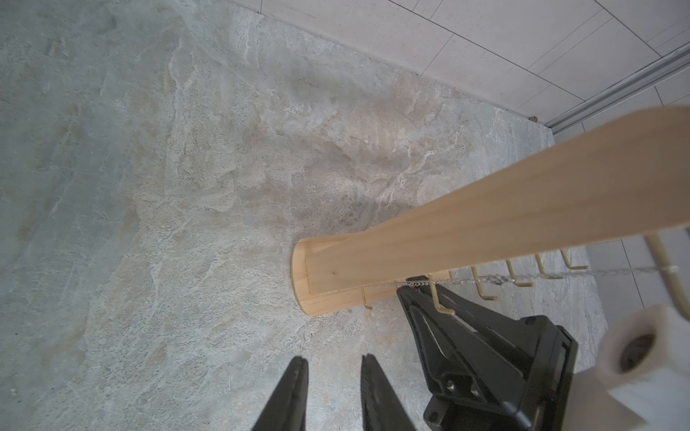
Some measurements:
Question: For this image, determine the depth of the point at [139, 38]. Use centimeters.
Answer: About 27.9 cm.

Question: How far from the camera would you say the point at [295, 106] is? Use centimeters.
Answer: About 34.0 cm.

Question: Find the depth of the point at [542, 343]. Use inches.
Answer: About 5.8 in.

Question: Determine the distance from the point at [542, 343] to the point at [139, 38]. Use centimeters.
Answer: About 46.3 cm.

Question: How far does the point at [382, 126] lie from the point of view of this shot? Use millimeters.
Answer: About 397 mm.

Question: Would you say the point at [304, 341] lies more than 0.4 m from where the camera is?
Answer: No.

